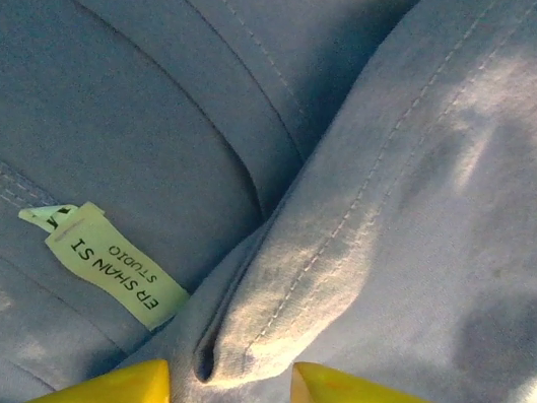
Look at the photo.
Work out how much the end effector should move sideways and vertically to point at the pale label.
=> left 3.3 cm, up 2.0 cm
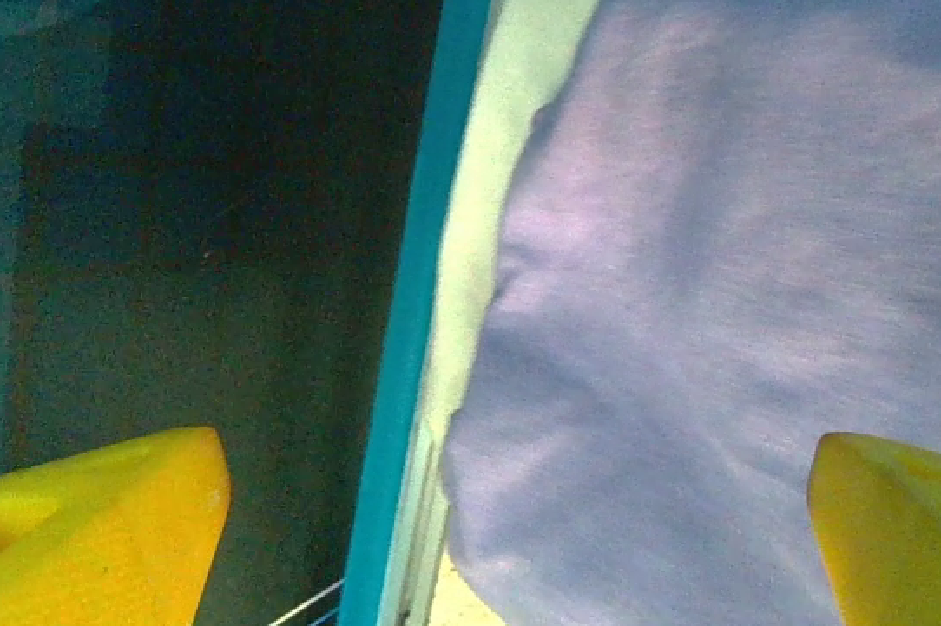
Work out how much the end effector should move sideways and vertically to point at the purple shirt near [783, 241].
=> right 5.6 cm, up 0.5 cm
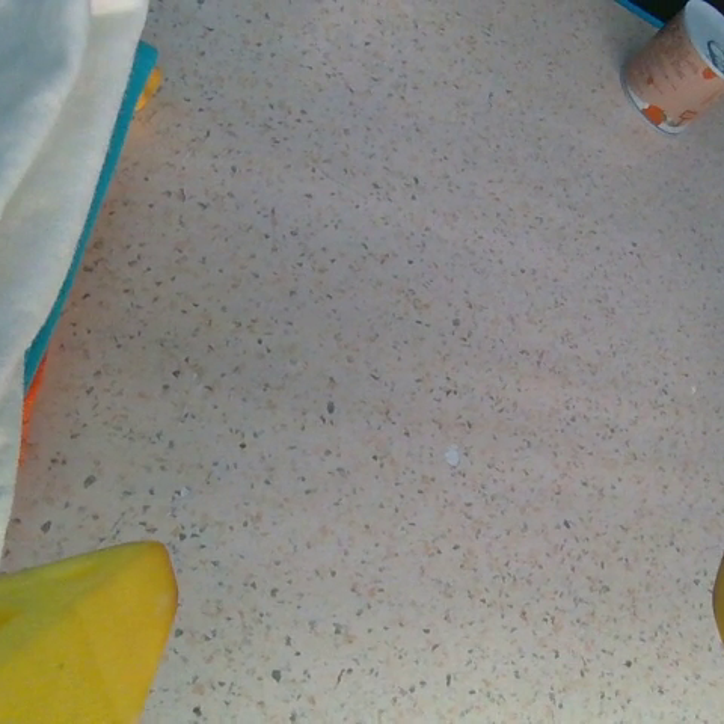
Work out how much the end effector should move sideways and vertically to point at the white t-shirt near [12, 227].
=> left 11.7 cm, up 3.4 cm
